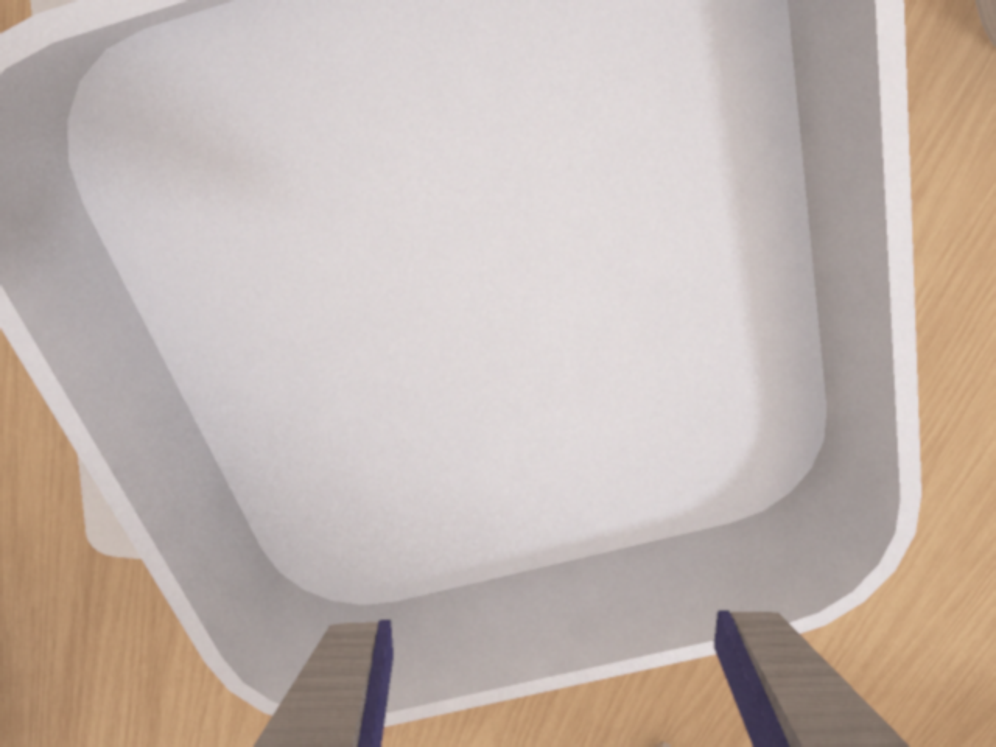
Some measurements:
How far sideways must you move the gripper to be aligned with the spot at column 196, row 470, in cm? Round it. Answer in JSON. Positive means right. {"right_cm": -11}
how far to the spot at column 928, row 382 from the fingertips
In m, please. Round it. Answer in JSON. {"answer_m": 0.24}
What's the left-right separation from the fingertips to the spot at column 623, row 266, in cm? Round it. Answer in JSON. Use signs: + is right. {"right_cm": 4}
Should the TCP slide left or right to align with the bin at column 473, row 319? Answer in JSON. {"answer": "left"}
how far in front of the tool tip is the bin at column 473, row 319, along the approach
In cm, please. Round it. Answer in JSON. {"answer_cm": 17}
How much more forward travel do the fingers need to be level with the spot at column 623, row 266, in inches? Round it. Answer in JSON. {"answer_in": 7}
